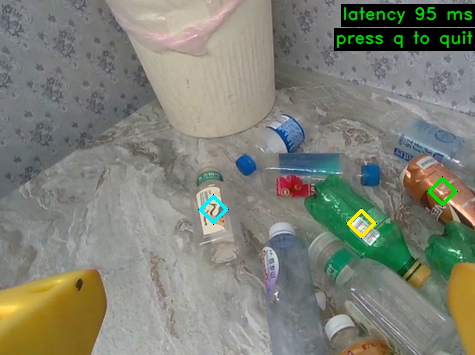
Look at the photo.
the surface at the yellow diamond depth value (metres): 0.40
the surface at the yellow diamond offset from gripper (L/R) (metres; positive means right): 0.10
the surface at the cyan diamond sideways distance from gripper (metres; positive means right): -0.07
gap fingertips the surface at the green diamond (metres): 0.39
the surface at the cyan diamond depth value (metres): 0.43
